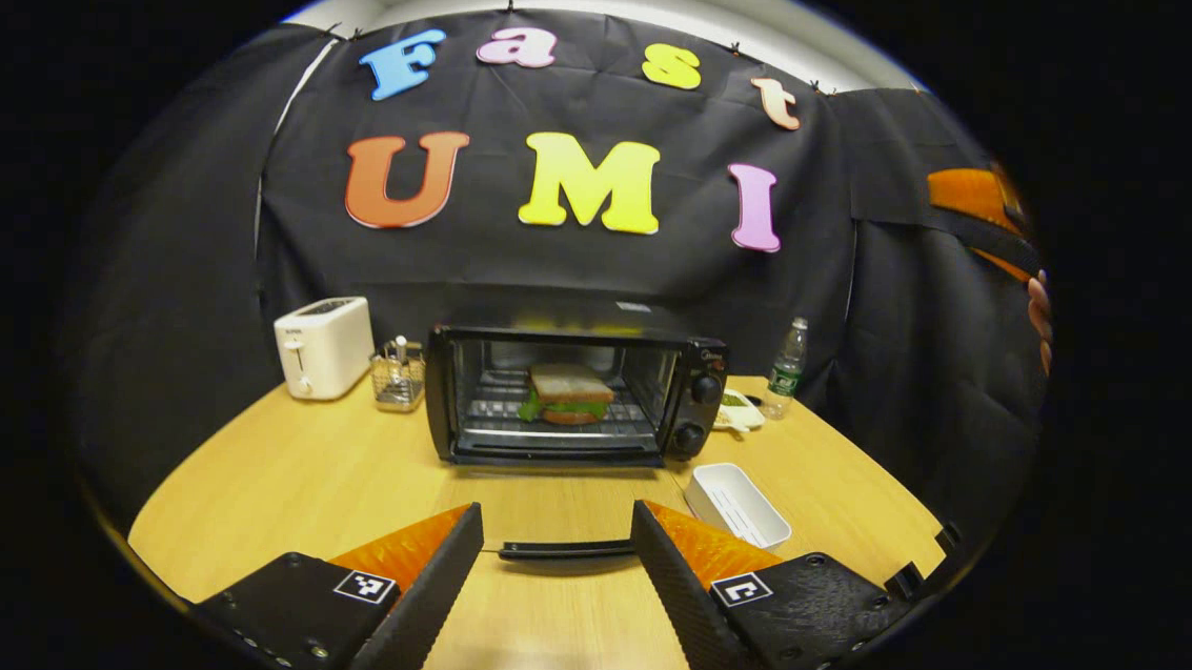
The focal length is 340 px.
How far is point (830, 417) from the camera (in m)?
0.827
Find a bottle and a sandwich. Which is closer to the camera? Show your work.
Bottle: pixel (786, 371), depth ≈ 48.9 cm
Sandwich: pixel (571, 398), depth ≈ 40.1 cm
Compare the depths: 40.1 < 48.9
Closer: sandwich
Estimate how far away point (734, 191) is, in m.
0.671
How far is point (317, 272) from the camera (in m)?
0.625
